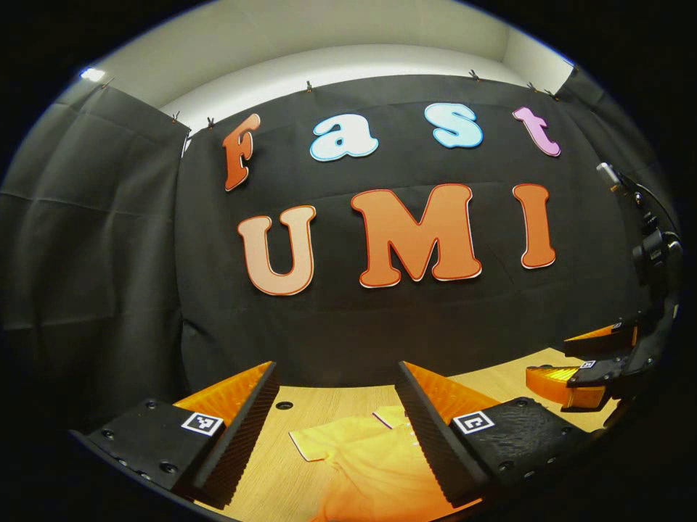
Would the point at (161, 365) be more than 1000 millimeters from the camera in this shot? No
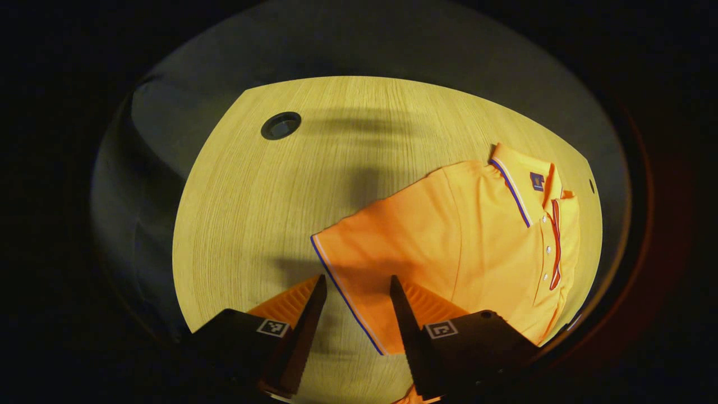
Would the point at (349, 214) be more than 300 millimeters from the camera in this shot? No
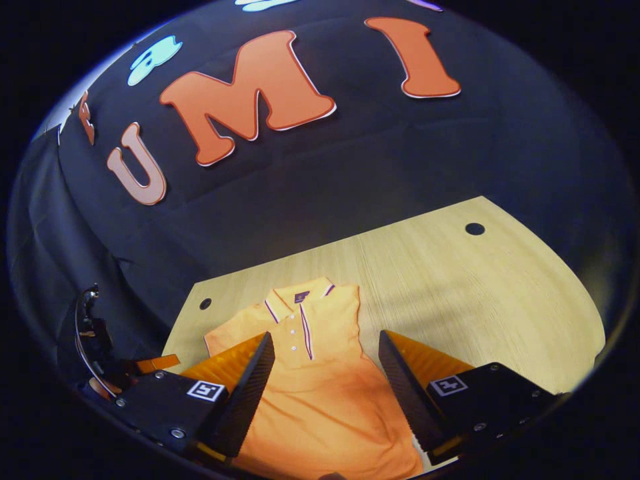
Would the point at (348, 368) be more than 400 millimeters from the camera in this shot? No
